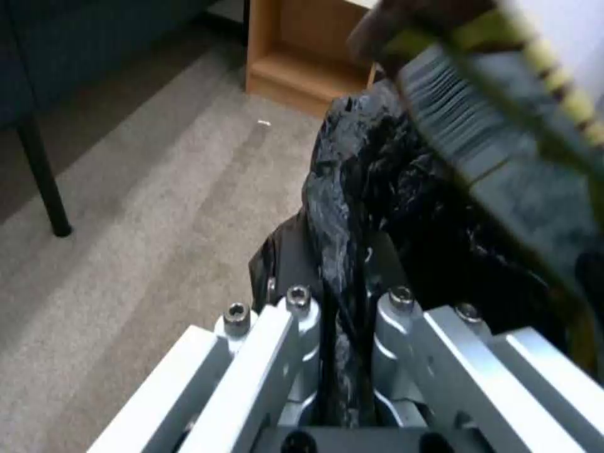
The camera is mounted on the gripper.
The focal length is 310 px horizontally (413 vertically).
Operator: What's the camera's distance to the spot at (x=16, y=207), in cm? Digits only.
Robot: 56.9
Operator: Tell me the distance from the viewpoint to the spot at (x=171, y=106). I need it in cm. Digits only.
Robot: 89.2
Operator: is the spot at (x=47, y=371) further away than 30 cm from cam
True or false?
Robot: True.
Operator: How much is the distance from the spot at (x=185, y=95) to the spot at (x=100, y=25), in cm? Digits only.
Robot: 40.8
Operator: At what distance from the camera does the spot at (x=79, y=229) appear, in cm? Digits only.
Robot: 56.9
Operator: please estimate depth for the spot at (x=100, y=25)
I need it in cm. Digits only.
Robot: 53.0
